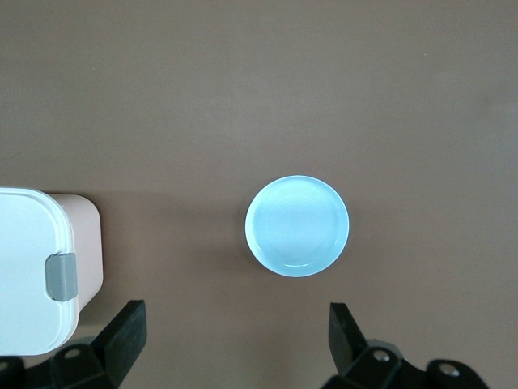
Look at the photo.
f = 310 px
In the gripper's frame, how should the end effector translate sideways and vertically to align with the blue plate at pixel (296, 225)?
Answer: Shift 80 mm right and 42 mm down.
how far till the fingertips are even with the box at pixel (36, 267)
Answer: Approximately 261 mm.
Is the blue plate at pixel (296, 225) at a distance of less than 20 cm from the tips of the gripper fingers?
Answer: Nope.
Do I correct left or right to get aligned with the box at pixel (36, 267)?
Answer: Left, that's it.
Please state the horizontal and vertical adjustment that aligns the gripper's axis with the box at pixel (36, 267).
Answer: Shift 298 mm left and 70 mm down.
